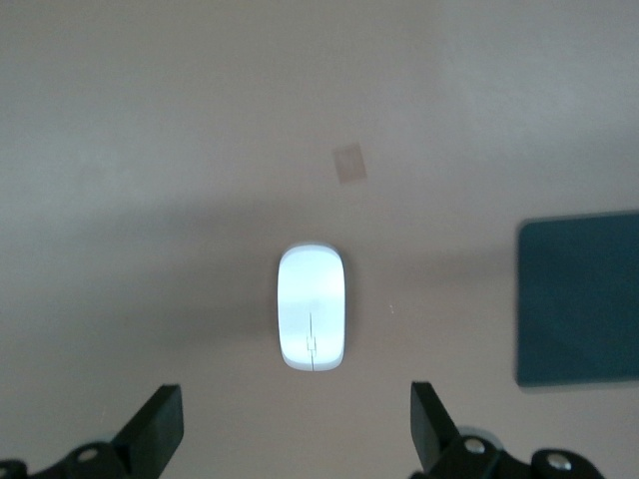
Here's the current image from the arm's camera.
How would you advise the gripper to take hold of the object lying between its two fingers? It should close gently on the two long sides of the object, avoiding excessive pressure on its smooth shell.
What depth would a depth sensor at the camera report for point <552, 425>? I need it in cm. 38.3
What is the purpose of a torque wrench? A torque wrench is used to tighten a fastener to a specified torque.
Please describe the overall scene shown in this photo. A white computer mouse rests on a plain, light greyish surface, with a dark teal, flat, round-cornered item at the right edge. A small, faint brownish square patch is visible above the mouse. Two black gripper fingers reach into view from the bottom of the photo.
What distance is the mouse at <311, 322> from the camera at? I need it in cm. 34.0
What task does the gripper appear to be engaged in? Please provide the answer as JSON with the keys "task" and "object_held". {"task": "possibly approaching a computer mouse to pick it up", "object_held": null}
Quick one: depth of point <532, 263>? I need it in cm. 34.7
